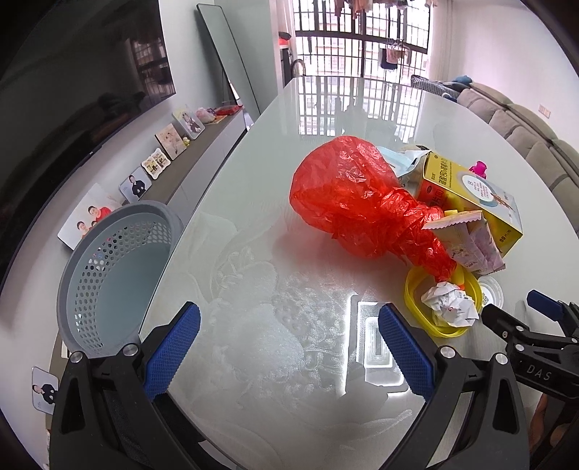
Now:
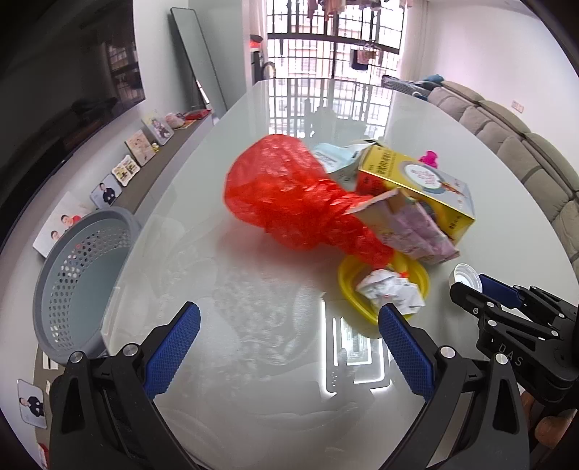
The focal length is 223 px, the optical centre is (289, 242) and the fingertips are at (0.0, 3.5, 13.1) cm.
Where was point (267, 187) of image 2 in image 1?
[345, 193]
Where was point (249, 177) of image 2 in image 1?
[325, 180]
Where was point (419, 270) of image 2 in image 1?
[473, 282]
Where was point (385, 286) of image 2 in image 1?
[448, 298]
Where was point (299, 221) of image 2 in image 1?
[371, 230]
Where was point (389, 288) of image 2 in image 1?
[452, 301]
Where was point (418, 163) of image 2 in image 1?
[471, 174]
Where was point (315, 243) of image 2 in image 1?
[383, 252]
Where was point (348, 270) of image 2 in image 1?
[411, 280]
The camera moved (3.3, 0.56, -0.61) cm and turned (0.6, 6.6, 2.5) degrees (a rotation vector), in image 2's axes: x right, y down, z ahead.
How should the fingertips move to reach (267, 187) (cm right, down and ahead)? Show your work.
Match in image 1: (345, 193)
Lens distortion: small
Corrected for the turn = (345, 193) rotated by (-0.6, -6.6, -2.5) degrees = (316, 195)
Disparity in x = 316 - 267 = 49 px
Pixels from centre = 316 - 289 = 27 px
Depth = (focal length · move right - pixels from centre · move ahead) / disparity = (223 · 3.3 - 27 · (-0.61)) / 49 = (735.9 - (-16.47)) / 49 = 752.37 / 49 = 15.4 cm
Right of the camera = (x - centre x) · depth / focal length = (267 - 289) · 15.4 / 223 = -1.5 cm
Down from the camera = (y - centre y) · depth / focal length = (187 - 242) · 15.4 / 223 = -3.8 cm
From the fingertips = (right, down, depth) - fingertips = (-1.5, -3.8, 15.4) - (0.0, 3.5, 13.1) = (-1.5, -7.3, 2.3) cm
Between the fingers? no
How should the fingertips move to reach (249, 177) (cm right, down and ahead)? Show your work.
Match in image 1: (325, 180)
Lens distortion: small
Corrected for the turn = (325, 180) rotated by (-0.6, -6.6, -2.5) degrees = (296, 182)
Disparity in x = 296 - 249 = 47 px
Pixels from centre = 296 - 289 = 7 px
Depth = (focal length · move right - pixels from centre · move ahead) / disparity = (223 · 3.3 - 7 · (-0.61)) / 47 = (735.9 - (-4.27)) / 47 = 740.17 / 47 = 15.7 cm
Right of the camera = (x - centre x) · depth / focal length = (249 - 289) · 15.7 / 223 = -2.8 cm
Down from the camera = (y - centre y) · depth / focal length = (177 - 242) · 15.7 / 223 = -4.6 cm
From the fingertips = (right, down, depth) - fingertips = (-2.8, -4.6, 15.7) - (0.0, 3.5, 13.1) = (-2.8, -8.1, 2.6) cm
Between the fingers? no
